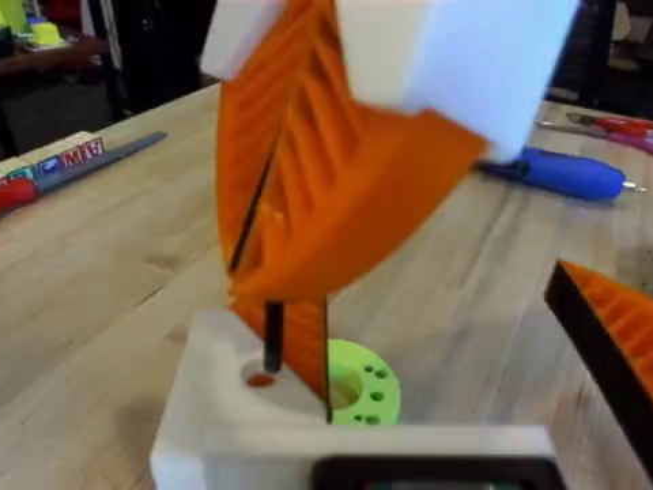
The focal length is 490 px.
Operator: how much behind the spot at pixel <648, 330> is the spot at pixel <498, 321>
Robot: 31.7 cm
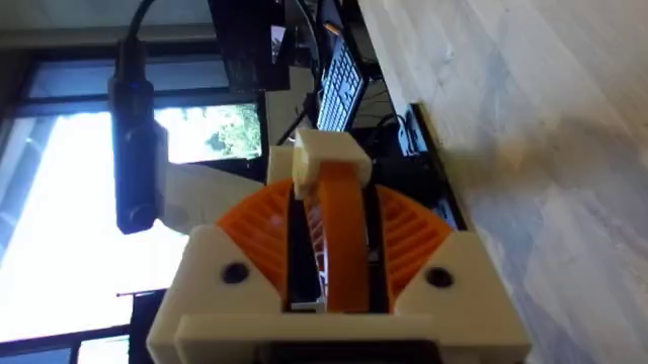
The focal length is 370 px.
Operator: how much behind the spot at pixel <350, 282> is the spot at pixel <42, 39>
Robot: 258.0 cm
